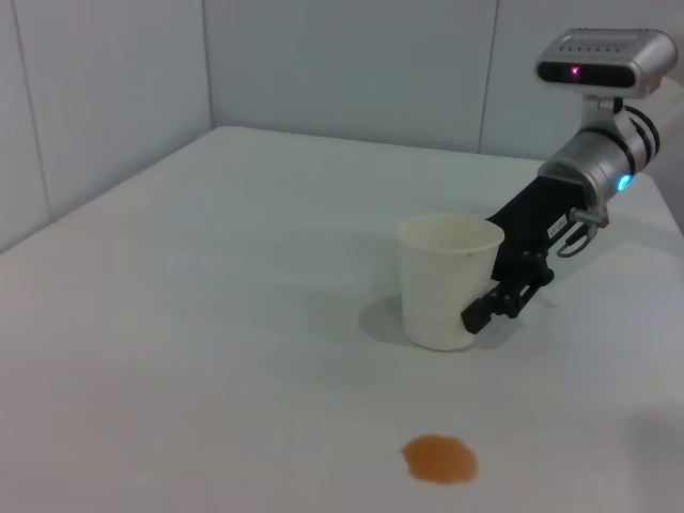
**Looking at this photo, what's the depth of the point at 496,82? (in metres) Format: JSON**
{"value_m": 0.806}

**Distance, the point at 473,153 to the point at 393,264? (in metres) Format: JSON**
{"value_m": 0.348}

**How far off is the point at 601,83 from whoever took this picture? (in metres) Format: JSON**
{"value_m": 0.442}

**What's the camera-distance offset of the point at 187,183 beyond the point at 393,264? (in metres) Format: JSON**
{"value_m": 0.144}

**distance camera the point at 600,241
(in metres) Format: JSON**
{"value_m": 0.636}

